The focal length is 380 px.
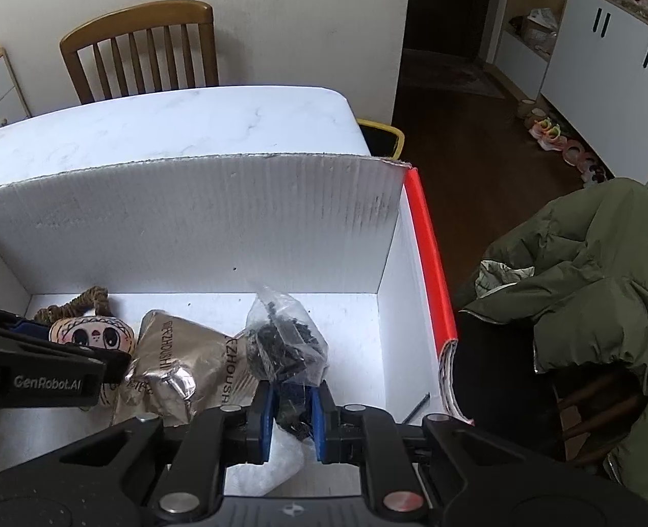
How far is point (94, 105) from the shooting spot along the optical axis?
0.437 metres

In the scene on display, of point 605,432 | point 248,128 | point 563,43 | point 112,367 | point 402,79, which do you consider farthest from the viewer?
point 402,79

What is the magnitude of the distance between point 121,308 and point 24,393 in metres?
0.158

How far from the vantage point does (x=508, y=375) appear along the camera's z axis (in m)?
0.537

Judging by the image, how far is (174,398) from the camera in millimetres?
163

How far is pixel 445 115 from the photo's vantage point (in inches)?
75.70

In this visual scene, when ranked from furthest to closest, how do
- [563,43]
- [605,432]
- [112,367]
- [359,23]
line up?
[563,43] > [359,23] > [605,432] > [112,367]

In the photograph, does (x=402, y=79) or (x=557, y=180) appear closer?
(x=557, y=180)

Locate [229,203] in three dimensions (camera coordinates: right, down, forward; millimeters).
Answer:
(-49, -32, 195)

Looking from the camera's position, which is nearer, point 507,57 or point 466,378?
point 466,378

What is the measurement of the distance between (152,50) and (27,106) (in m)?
0.568

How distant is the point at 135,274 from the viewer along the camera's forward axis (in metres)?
0.233

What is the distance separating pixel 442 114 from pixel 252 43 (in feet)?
4.157

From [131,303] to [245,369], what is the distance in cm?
11.4

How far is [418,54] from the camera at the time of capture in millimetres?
2453

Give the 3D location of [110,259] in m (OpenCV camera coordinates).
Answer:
(-0.138, -0.005, 0.221)

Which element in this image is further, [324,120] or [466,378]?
[466,378]

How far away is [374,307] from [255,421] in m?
0.169

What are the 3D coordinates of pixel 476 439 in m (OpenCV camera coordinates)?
(0.036, 0.040, 0.077)

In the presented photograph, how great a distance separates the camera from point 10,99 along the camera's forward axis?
863 mm

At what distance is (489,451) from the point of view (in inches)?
2.87

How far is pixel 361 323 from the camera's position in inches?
9.61

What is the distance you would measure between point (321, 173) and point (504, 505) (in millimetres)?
160
